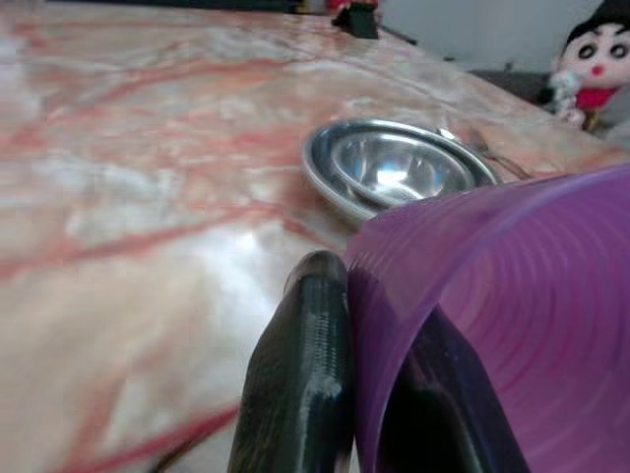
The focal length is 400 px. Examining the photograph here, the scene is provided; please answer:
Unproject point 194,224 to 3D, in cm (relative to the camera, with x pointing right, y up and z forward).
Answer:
(-9.8, 1.0, 30.7)

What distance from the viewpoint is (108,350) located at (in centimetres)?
21.9

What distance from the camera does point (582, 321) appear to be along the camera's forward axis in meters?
0.109

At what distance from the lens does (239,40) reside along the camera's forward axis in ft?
2.353

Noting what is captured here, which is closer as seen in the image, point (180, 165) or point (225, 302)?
point (225, 302)

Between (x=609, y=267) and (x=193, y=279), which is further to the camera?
(x=193, y=279)

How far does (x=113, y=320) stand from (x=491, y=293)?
0.687 ft

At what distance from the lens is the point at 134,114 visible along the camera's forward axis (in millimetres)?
434

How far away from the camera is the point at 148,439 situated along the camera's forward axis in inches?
7.36

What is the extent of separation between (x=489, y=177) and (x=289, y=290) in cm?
31.3

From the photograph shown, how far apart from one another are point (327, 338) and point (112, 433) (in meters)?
0.177

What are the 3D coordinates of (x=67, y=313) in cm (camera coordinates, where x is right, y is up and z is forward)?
(-15.0, -4.5, 23.2)

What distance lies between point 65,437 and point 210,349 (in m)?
0.077

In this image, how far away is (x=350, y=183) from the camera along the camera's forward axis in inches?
12.15

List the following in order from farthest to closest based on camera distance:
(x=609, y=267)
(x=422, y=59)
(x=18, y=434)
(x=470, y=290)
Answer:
(x=422, y=59) > (x=18, y=434) > (x=470, y=290) > (x=609, y=267)

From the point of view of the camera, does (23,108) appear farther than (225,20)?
No

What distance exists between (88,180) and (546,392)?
352 mm

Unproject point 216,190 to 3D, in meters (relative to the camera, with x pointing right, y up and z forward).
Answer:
(-0.091, 0.040, 0.344)

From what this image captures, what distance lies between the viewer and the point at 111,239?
282 mm

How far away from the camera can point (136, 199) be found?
32.0 cm

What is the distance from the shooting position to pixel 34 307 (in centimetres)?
23.1

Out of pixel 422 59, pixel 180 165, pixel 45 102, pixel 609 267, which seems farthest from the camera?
pixel 422 59
